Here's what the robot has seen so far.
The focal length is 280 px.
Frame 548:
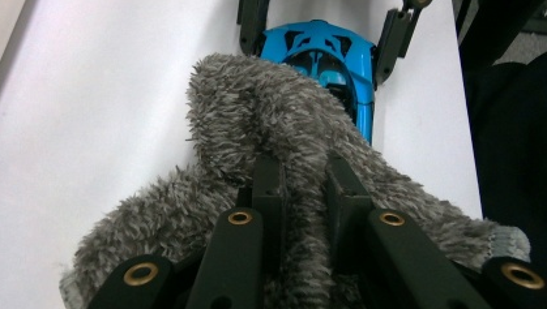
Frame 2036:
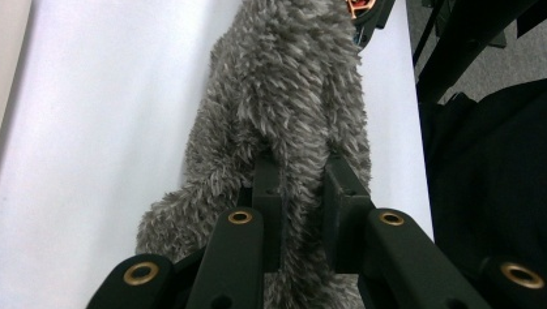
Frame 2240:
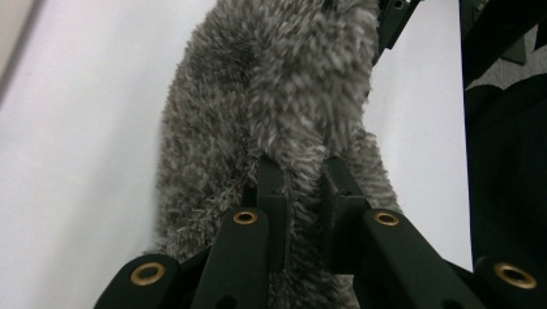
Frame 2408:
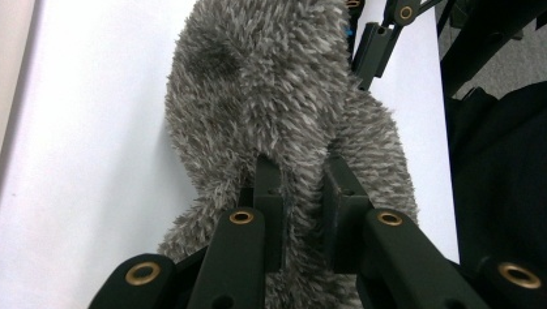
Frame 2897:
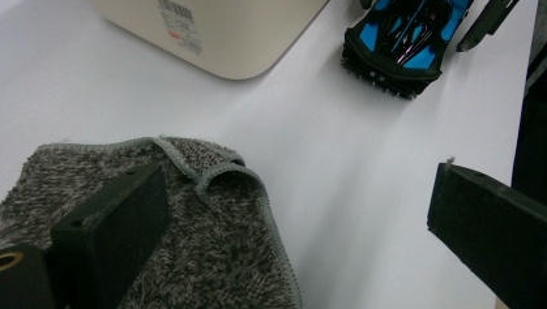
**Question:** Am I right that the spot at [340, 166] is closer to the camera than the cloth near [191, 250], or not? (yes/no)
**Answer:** no

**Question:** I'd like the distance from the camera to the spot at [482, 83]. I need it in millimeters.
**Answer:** 217 millimeters

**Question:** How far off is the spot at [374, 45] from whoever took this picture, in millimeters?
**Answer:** 196 millimeters

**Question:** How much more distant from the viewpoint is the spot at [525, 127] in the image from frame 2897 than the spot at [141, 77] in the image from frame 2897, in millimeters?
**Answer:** 84 millimeters

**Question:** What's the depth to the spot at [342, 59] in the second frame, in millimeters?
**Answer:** 94 millimeters

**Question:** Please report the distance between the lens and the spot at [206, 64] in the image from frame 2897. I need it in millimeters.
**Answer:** 197 millimeters

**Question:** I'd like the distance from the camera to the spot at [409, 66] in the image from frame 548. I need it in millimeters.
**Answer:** 179 millimeters

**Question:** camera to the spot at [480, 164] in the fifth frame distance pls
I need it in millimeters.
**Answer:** 187 millimeters

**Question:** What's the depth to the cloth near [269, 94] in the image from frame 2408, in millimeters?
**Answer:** 91 millimeters

